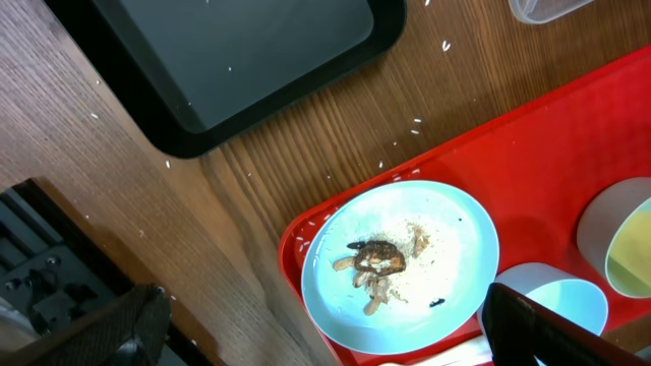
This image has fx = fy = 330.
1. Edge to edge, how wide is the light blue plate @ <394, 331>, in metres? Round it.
Around 0.18 metres, I'd say.
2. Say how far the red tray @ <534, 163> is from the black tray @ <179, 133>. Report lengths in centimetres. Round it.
Straight line: 31 centimetres.
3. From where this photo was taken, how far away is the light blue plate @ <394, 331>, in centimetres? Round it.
Roughly 34 centimetres from the viewpoint.
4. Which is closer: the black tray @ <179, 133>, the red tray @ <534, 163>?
Closer: the black tray
